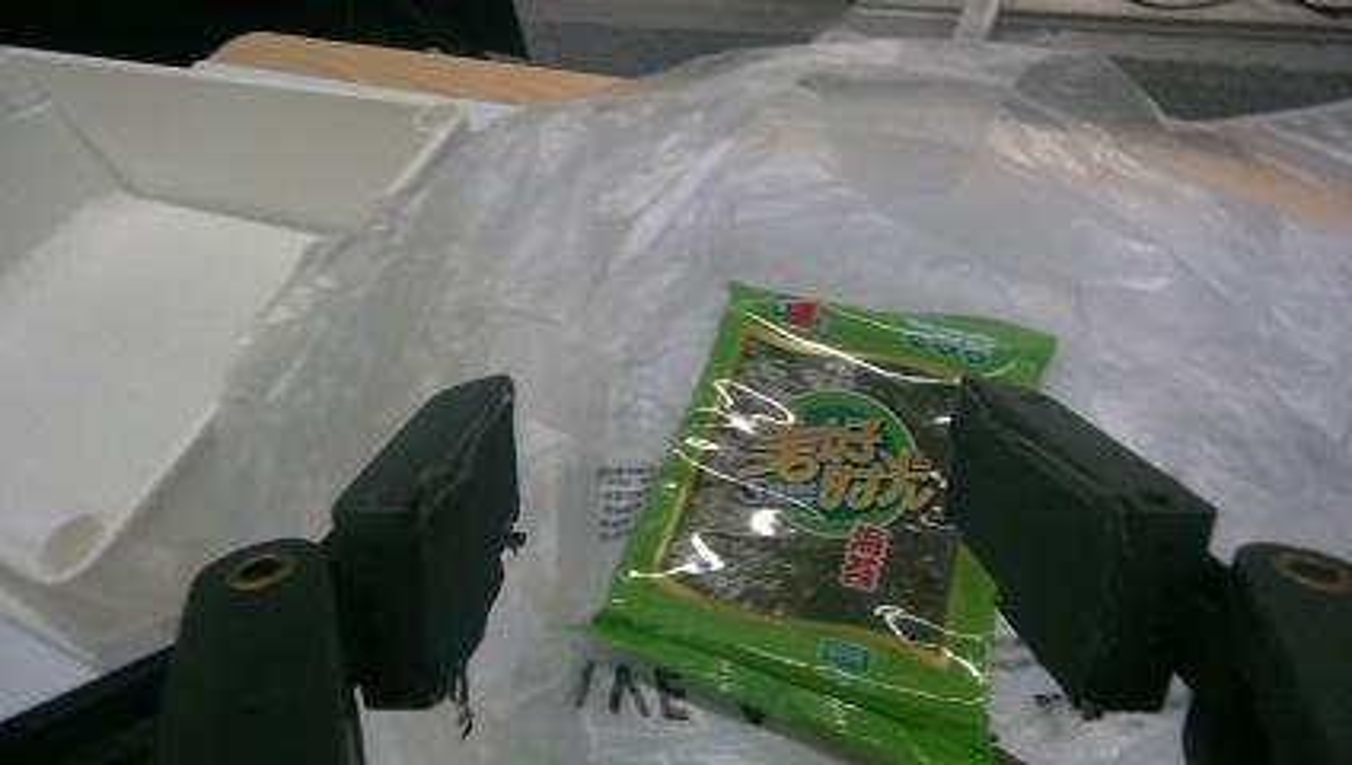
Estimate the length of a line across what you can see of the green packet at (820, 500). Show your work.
Actual size ~ 13.2 cm
Opposite edges: (787, 717), (850, 307)
Apparent size = sqrt((850 - 787)**2 + (717 - 307)**2) = 415 px
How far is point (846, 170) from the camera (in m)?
0.24
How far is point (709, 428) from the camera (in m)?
0.23
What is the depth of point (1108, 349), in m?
0.23
